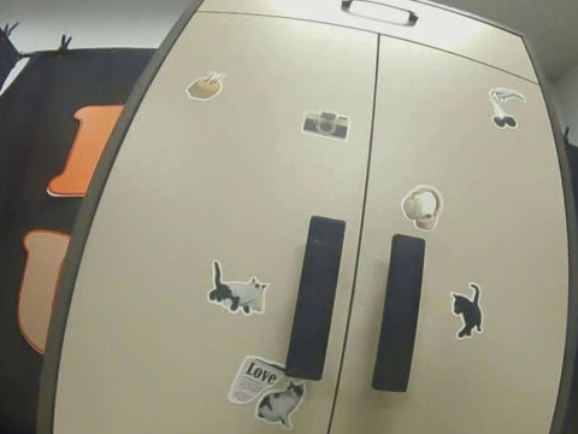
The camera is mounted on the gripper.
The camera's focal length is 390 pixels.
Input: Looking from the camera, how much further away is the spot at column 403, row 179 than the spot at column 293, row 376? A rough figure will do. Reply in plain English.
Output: Just about 102 millimeters.
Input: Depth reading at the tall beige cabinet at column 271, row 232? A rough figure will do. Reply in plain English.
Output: Somewhere near 339 millimeters.
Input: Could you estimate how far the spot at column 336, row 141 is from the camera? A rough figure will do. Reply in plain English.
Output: I'd estimate 384 millimeters.
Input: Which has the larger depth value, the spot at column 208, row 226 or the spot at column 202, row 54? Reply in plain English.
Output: My answer is the spot at column 202, row 54.
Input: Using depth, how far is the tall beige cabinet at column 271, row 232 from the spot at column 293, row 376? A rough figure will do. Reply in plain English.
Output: ~142 millimeters
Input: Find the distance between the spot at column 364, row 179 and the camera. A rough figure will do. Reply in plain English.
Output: Approximately 368 millimeters.
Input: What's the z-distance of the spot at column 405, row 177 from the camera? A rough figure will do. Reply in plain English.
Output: 374 millimeters or so.
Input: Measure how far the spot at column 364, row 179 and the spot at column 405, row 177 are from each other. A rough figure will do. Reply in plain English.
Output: Close to 44 millimeters.
